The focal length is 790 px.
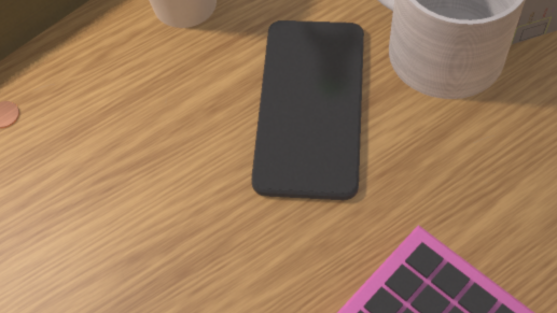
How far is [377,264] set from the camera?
0.487m

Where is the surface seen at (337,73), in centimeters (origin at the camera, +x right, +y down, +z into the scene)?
(4.1, -5.8, 55.2)

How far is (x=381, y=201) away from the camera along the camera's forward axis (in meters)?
0.509

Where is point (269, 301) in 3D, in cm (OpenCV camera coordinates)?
(-0.5, 8.7, 47.8)

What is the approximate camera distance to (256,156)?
1.707ft

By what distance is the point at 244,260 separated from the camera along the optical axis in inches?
19.36

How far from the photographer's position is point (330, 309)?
0.474 m

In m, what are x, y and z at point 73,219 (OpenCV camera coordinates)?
(-0.132, 0.041, 0.512)

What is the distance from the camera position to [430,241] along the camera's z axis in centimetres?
47.8

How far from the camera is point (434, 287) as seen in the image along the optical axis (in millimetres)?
463

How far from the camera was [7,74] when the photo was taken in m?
0.575

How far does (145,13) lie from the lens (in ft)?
1.965
